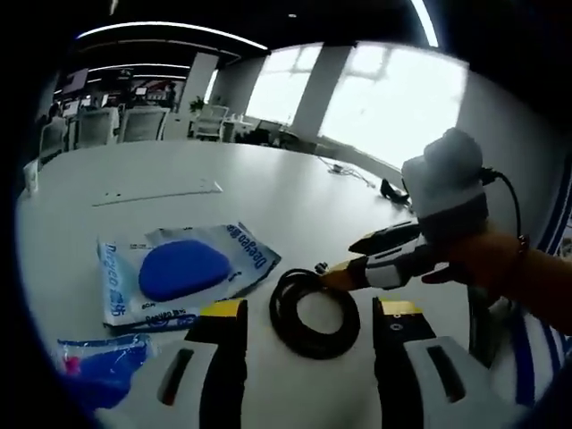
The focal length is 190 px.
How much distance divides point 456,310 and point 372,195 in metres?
0.646

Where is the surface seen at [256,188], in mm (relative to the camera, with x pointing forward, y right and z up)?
(458, -121, 81)

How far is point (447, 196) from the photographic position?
10.5 cm

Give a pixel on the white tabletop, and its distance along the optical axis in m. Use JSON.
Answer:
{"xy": [268, 189], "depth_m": 0.478}

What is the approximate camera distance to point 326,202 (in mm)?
533

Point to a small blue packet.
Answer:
[100,363]

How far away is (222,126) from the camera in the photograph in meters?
2.626

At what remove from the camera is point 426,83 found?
1464mm

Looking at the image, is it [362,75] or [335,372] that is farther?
[362,75]

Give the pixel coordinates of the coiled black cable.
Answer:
(314, 300)

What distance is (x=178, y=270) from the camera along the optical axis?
0.164m

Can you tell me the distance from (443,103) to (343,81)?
146.8 centimetres

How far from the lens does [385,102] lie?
189.5 centimetres

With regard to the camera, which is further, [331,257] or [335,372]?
[331,257]

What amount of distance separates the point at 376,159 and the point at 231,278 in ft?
7.521

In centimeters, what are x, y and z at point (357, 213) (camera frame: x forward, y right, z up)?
(54.4, 15.4, 2.2)

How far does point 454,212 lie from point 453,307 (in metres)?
0.319

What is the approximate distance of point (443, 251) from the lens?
122mm

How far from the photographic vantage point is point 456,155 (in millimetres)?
90

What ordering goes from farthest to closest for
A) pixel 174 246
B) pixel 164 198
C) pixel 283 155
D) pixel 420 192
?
1. pixel 283 155
2. pixel 164 198
3. pixel 174 246
4. pixel 420 192
